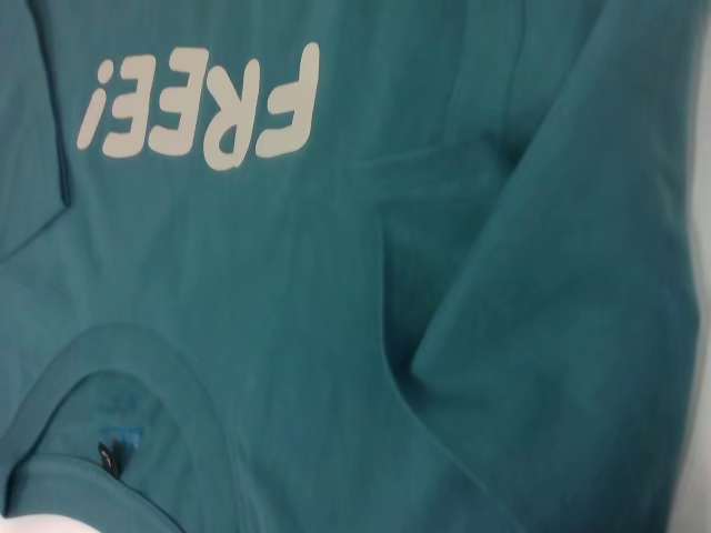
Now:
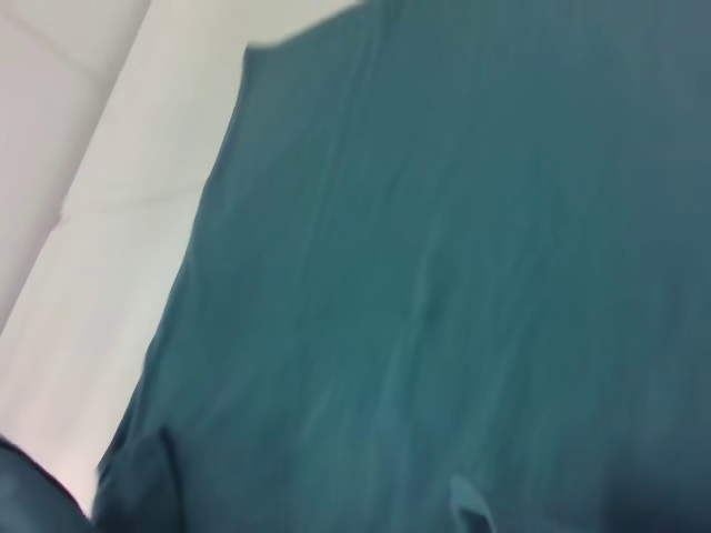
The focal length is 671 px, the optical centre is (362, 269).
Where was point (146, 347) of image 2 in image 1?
out of view
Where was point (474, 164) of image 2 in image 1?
out of view
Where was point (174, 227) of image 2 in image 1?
out of view
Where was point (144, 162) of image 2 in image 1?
out of view
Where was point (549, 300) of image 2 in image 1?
out of view
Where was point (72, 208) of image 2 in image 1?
out of view
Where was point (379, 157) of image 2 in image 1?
out of view
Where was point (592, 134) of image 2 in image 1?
out of view
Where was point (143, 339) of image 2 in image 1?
out of view
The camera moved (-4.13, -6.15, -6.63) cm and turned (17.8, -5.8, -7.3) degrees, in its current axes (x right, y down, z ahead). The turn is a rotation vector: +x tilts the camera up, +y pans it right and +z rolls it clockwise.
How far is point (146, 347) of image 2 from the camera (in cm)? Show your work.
Same point in image 1: out of view, so can't triangulate
Depth by eye: about 59.6 cm
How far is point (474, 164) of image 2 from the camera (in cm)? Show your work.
Same point in image 1: out of view, so can't triangulate
Depth by eye: about 43.7 cm
